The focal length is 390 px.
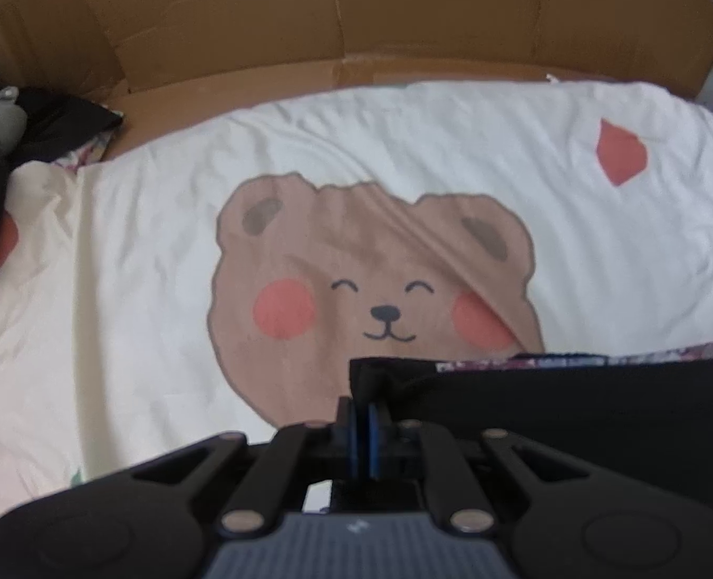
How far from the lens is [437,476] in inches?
2.89

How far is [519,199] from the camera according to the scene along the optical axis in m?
0.24

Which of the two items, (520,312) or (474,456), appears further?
(520,312)

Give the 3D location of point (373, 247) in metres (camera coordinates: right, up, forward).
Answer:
(0.010, 0.025, 0.235)

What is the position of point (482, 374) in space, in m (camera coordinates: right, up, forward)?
(0.054, -0.036, 0.157)

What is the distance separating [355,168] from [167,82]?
0.34 metres

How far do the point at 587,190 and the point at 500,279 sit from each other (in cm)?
11.2

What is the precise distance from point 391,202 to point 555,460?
0.650ft

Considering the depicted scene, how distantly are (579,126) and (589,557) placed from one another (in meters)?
0.33

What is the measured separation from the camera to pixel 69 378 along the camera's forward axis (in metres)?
0.21

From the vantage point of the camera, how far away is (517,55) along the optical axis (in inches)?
13.38

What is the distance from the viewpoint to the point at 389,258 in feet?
0.76

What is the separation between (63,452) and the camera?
0.623ft

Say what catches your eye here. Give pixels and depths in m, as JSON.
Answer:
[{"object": "black garment", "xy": [599, 417], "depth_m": 0.154}]

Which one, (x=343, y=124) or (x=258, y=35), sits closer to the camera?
(x=343, y=124)

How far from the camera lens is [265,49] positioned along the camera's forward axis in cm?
37.5

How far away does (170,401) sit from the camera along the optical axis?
0.667 ft
